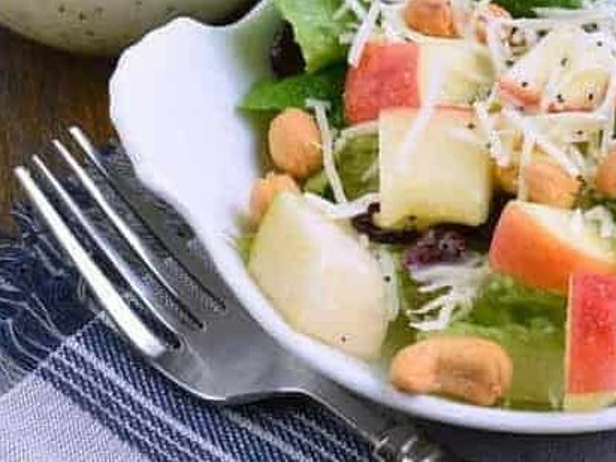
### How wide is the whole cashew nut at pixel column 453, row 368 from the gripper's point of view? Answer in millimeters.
It measures about 12 mm.

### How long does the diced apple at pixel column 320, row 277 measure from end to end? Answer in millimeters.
Maybe 37 mm.

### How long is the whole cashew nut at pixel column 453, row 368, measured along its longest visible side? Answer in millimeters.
About 25 mm, I think.

